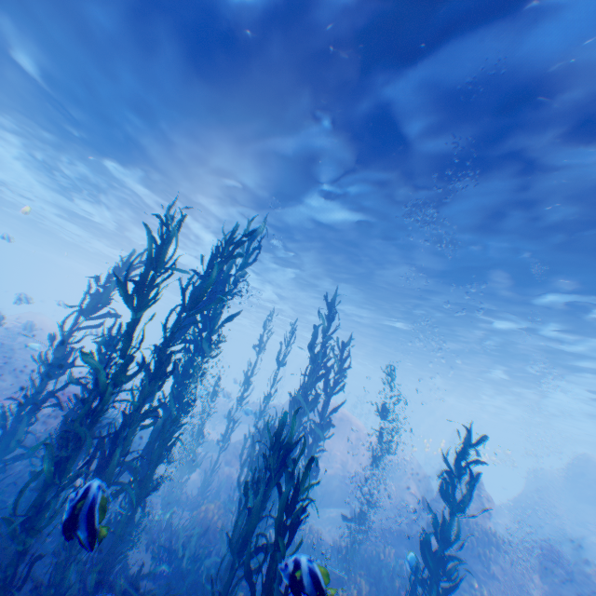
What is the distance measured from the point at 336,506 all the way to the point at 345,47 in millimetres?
19374

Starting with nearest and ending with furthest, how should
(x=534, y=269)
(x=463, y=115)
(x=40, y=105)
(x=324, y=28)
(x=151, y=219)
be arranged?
(x=324, y=28), (x=463, y=115), (x=534, y=269), (x=40, y=105), (x=151, y=219)

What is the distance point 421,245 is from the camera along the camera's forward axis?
12508mm

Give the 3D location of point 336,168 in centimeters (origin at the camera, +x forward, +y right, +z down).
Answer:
(1002, 130, -437)

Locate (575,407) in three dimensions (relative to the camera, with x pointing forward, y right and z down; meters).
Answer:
(28.89, 26.95, 10.61)

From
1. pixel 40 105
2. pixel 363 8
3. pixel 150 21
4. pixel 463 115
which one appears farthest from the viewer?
pixel 40 105

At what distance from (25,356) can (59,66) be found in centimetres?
1514

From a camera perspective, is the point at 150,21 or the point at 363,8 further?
the point at 150,21

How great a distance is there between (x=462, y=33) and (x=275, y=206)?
29.5 feet

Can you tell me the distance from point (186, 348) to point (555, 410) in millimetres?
42136

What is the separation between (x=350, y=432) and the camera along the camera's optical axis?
68.4 feet

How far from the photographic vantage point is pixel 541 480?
28125mm

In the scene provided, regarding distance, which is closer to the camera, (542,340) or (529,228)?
(529,228)

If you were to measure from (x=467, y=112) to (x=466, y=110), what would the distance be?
2.2 inches

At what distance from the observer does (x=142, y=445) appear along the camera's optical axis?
12.9 metres

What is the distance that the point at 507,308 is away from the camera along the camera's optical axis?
15070 mm

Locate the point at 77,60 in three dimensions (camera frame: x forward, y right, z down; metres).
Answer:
(9.48, -7.00, -7.57)

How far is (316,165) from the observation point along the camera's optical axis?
403 inches

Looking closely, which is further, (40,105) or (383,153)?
(40,105)

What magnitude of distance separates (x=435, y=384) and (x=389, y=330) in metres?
24.5

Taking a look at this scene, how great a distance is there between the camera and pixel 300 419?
360 inches

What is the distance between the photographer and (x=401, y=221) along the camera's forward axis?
11.5 m

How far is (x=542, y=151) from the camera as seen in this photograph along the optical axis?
7.17 metres
